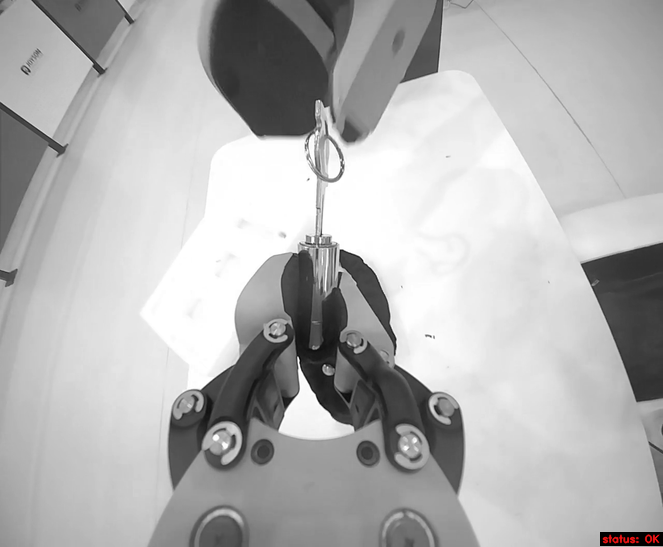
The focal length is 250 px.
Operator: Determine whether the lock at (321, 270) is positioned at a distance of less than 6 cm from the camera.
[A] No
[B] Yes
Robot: [A] No
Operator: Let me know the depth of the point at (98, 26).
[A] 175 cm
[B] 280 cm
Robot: [B] 280 cm
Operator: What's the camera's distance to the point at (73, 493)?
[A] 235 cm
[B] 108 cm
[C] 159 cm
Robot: [B] 108 cm
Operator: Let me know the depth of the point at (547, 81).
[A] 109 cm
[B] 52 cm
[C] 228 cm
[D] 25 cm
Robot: [A] 109 cm
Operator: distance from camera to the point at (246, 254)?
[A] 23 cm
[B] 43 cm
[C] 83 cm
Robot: [B] 43 cm
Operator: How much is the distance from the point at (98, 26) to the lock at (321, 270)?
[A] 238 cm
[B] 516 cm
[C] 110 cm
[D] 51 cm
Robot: [B] 516 cm
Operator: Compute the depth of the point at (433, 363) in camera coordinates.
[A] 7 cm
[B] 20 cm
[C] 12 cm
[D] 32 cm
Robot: [D] 32 cm
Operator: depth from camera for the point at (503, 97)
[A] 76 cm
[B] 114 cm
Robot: [B] 114 cm
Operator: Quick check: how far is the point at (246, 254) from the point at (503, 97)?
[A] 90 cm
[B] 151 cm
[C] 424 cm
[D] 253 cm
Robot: [B] 151 cm
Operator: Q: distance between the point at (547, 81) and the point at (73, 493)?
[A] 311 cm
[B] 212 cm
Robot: [A] 311 cm
